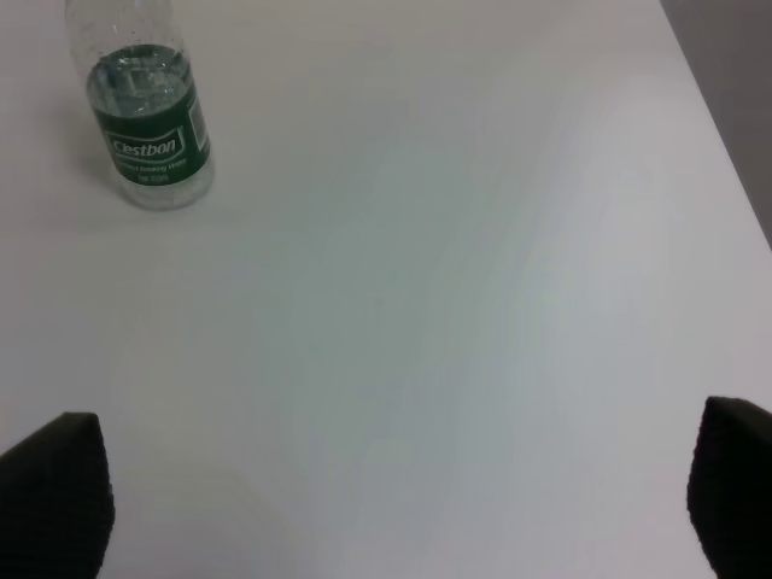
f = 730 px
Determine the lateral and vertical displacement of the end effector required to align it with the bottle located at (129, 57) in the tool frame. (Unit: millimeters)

120 mm to the left, 39 mm up

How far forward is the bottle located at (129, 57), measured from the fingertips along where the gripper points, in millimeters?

282 mm

